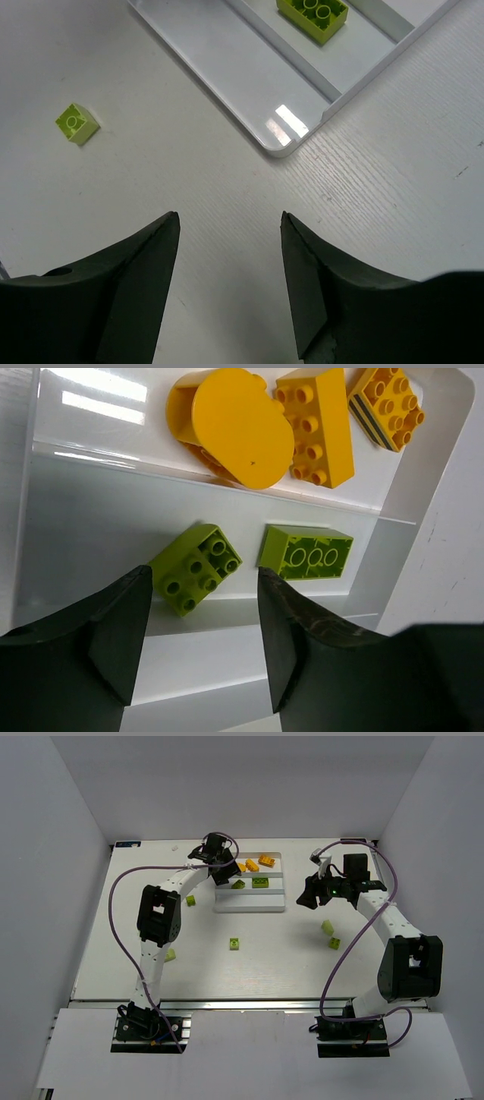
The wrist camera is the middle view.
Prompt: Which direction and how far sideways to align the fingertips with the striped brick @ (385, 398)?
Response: 112 mm to the right

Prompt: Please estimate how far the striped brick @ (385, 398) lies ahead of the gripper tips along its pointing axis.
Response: 113 mm

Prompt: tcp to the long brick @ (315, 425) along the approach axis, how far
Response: 73 mm

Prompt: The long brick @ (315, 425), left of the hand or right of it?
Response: right

